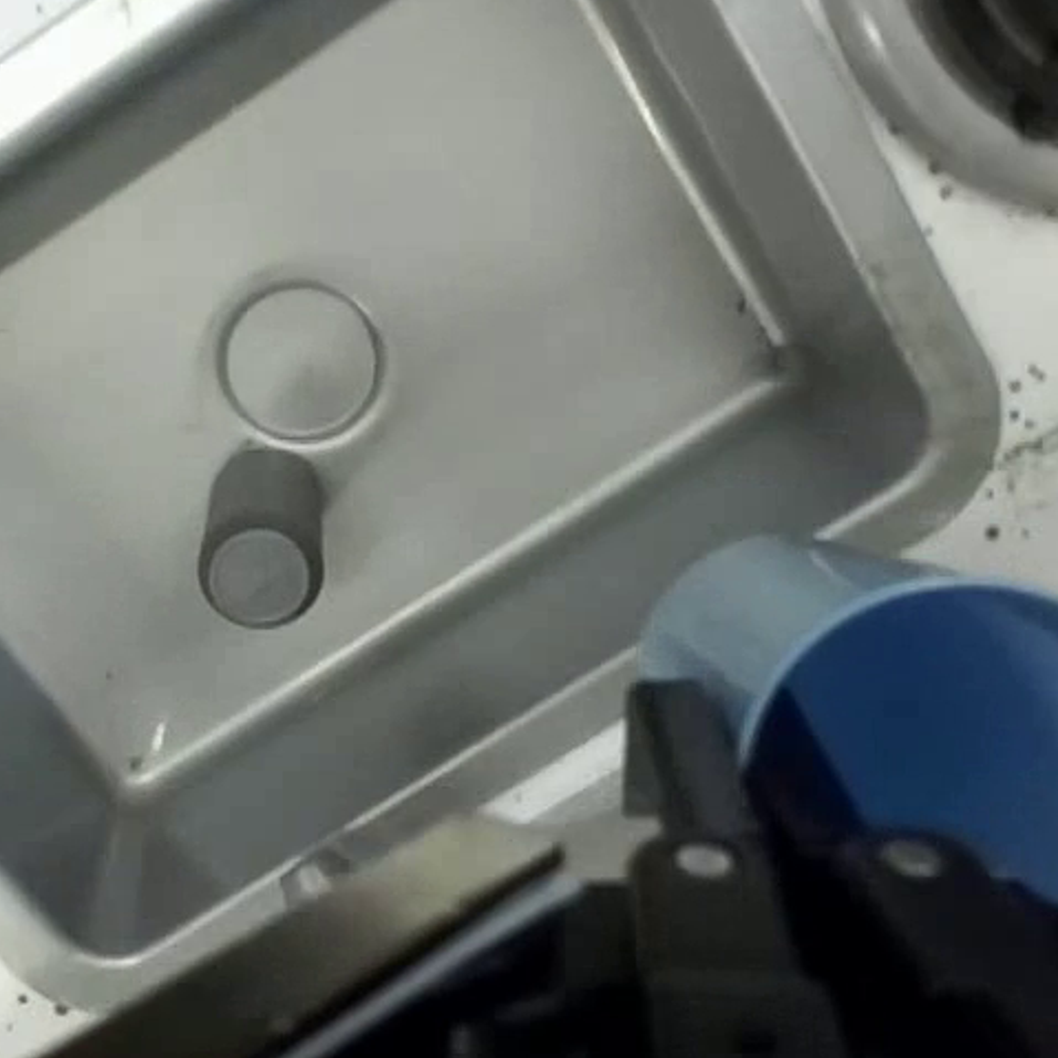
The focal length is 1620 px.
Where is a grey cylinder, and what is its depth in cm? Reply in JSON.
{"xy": [257, 564], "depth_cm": 35.1}
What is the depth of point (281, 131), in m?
0.378
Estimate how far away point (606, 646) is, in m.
0.344
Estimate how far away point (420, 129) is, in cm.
38.0
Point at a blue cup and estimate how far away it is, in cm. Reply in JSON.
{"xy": [935, 703], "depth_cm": 19.6}
